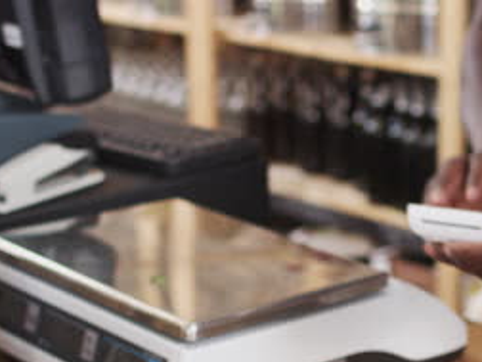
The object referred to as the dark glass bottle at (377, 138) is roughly 0.2 m long.
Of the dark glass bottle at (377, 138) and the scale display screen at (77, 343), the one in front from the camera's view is the scale display screen.
